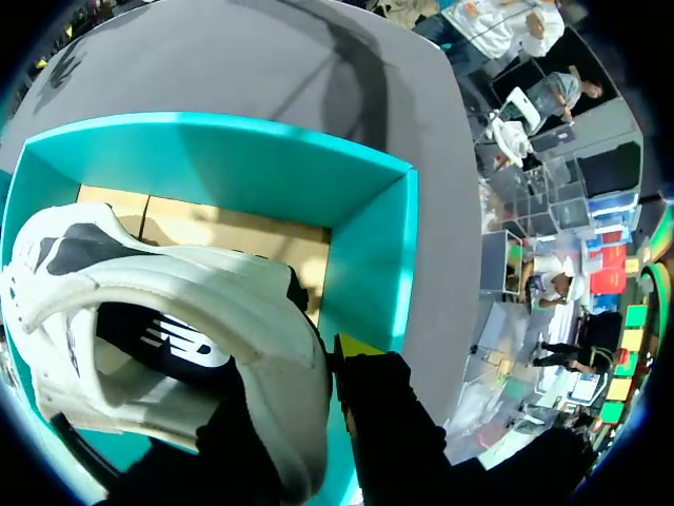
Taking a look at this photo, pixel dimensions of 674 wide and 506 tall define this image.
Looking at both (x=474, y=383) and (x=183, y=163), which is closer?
(x=183, y=163)

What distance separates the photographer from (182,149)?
10.6 cm

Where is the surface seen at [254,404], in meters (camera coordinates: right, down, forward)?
(-0.026, 0.054, 0.062)

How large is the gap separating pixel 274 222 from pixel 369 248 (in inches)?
4.57

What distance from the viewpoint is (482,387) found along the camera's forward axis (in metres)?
1.043

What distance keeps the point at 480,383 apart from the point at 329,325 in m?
1.528

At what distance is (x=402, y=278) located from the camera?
4.45 inches

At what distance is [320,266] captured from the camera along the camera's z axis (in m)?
0.239

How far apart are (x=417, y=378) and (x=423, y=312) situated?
104mm

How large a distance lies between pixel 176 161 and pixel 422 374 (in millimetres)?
382

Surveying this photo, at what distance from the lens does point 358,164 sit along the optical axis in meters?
0.117

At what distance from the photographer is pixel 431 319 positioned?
0.285m

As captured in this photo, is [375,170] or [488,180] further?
[488,180]

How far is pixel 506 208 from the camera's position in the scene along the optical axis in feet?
4.553

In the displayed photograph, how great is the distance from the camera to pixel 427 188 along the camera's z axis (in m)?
0.299

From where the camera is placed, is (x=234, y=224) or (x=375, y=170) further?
(x=234, y=224)

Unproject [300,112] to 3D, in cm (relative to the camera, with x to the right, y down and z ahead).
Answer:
(-3.7, -18.1, 24.7)
